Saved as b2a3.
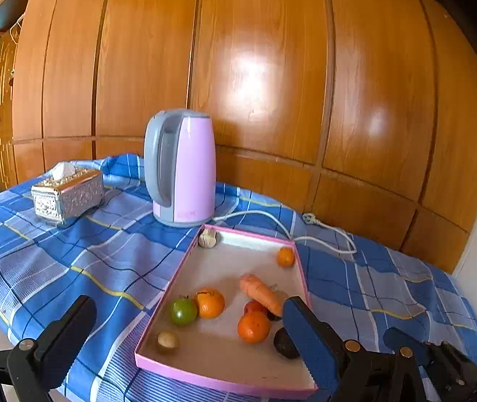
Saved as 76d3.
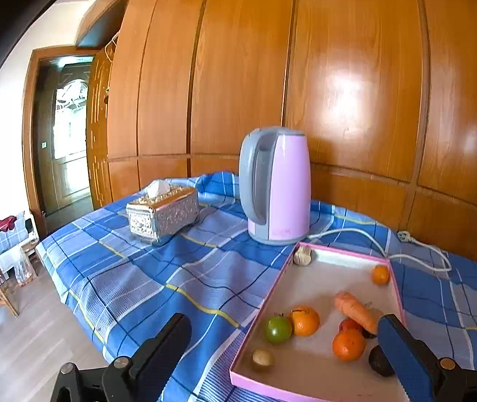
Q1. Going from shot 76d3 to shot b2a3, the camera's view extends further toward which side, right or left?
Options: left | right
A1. right

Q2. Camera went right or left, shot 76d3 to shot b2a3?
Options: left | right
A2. right

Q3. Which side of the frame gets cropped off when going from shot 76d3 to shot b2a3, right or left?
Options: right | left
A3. left

